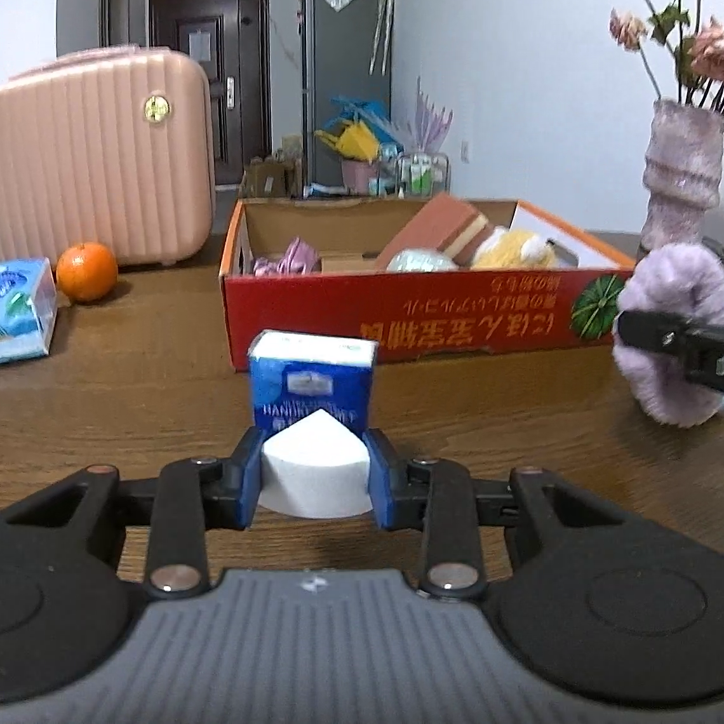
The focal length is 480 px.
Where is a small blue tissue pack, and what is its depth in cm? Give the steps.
Position in the image: (300, 375)
Opposite edges: (250, 379), (369, 391)
Span in the image = sqrt((369 - 250)**2 + (391 - 379)**2) = 120 px
Physical span ~ 4.2 cm
Distance = focal length * physical span / span in the image = 480 * 4.2 / 120 = 16.8 cm
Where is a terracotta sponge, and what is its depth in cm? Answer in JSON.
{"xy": [448, 226], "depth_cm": 38.7}
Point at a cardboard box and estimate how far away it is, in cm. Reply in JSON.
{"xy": [416, 315], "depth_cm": 31.4}
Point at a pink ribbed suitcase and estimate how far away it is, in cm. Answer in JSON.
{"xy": [95, 146], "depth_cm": 42.7}
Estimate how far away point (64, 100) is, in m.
0.398
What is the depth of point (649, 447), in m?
0.237
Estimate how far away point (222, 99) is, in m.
4.238
